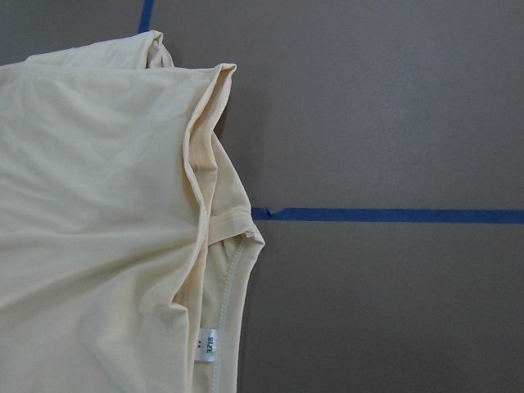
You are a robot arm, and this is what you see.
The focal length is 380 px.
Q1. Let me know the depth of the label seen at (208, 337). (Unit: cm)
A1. 25.6 cm

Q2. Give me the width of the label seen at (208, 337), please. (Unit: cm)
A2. 1.3 cm

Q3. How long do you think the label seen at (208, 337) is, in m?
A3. 0.021 m

